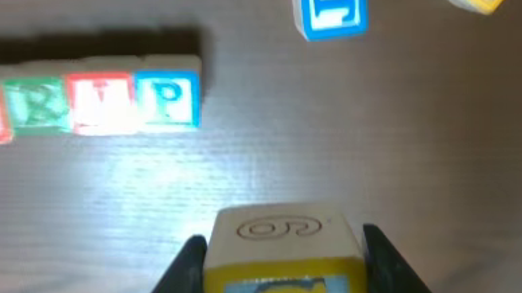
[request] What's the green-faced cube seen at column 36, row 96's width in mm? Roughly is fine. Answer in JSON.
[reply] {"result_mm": 28}
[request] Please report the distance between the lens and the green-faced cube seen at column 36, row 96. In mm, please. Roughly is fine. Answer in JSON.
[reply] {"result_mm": 204}
